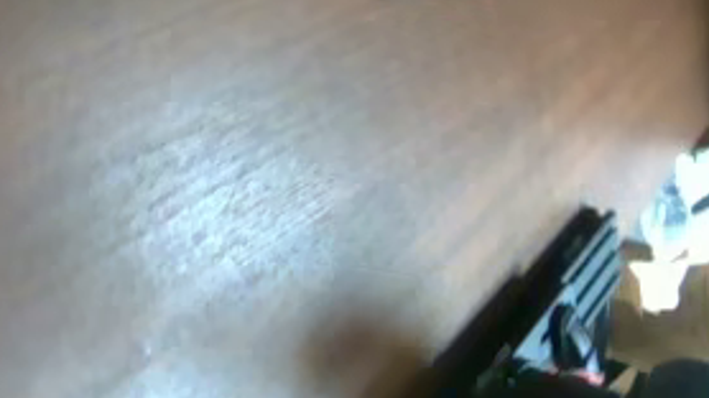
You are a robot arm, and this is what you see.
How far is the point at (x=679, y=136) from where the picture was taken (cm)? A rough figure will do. 79 centimetres
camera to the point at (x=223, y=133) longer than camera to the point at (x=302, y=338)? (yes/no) no
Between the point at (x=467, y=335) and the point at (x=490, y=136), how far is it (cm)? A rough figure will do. 12 centimetres
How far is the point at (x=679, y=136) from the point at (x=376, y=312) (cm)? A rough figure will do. 48 centimetres
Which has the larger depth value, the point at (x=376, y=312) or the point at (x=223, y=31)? the point at (x=376, y=312)
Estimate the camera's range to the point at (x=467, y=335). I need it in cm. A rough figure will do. 51 centimetres
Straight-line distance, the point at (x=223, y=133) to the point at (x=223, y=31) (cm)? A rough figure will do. 4 centimetres
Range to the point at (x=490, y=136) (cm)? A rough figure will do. 50 centimetres
